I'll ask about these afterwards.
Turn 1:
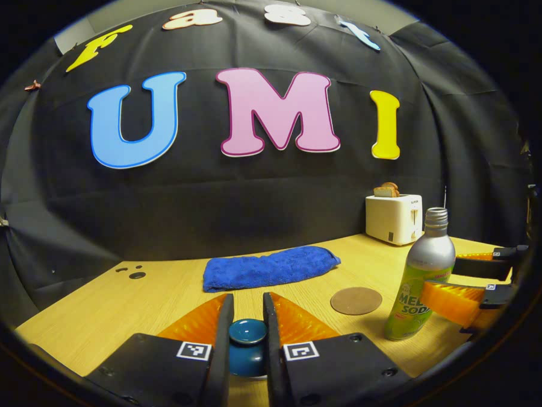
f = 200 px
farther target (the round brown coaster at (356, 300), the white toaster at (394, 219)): white toaster
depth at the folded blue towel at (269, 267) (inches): 17.8
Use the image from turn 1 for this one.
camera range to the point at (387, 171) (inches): 25.2
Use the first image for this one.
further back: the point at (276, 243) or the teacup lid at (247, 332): point at (276, 243)
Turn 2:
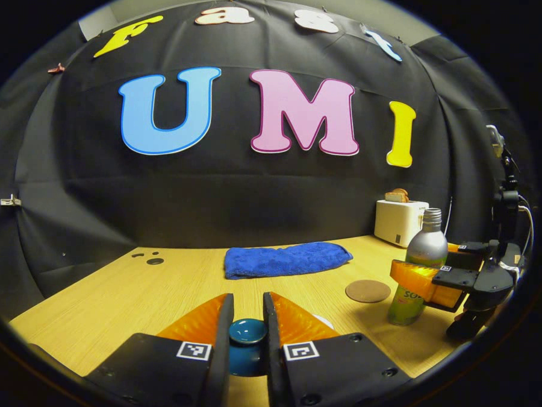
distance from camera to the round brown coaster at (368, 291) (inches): 12.7
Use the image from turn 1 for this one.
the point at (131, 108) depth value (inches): 15.1
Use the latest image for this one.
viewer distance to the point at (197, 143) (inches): 19.7
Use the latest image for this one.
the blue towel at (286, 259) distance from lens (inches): 18.6
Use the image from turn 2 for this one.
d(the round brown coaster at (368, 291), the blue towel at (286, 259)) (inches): 8.9
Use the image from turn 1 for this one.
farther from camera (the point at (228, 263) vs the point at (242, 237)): point at (242, 237)
